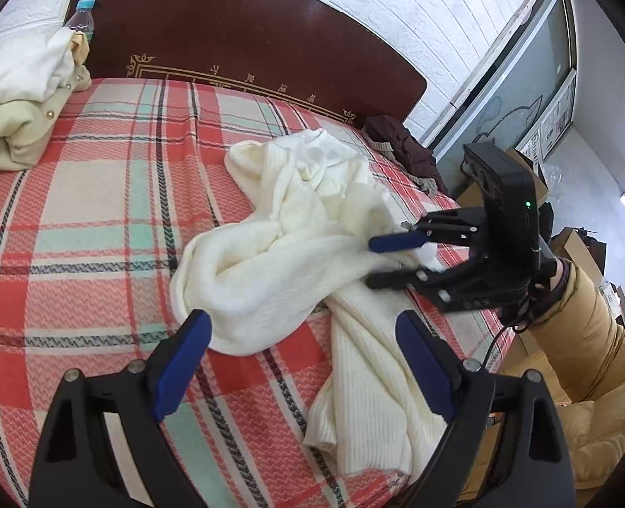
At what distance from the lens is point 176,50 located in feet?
0.937

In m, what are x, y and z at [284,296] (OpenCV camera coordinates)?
(-0.018, 0.028, 0.164)

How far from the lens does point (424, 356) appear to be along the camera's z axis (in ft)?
0.279

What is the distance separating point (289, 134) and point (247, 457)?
407 millimetres

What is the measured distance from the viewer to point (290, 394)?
0.471 feet

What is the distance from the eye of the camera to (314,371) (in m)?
0.162

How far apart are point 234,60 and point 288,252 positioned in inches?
16.34

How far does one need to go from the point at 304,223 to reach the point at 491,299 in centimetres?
15.9

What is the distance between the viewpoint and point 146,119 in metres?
0.226

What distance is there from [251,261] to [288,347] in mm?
63

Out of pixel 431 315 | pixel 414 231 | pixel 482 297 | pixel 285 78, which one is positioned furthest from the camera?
pixel 285 78

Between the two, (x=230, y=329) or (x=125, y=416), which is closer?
(x=125, y=416)

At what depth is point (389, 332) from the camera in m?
0.181

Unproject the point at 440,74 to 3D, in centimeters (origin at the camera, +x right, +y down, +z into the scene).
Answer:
(41.0, -55.5, 57.7)

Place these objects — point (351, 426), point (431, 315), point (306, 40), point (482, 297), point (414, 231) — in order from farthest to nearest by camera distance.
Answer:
point (306, 40), point (431, 315), point (414, 231), point (482, 297), point (351, 426)

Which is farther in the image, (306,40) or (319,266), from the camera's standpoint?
(306,40)

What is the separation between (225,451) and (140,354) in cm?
7.2

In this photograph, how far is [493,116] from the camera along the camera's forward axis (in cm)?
81.9

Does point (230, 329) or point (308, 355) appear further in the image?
point (308, 355)

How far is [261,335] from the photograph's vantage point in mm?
149

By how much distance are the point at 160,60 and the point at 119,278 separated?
1.330 feet

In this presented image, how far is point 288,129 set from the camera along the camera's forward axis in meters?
0.381

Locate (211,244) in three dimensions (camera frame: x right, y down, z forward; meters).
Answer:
(-0.060, -0.006, 0.142)
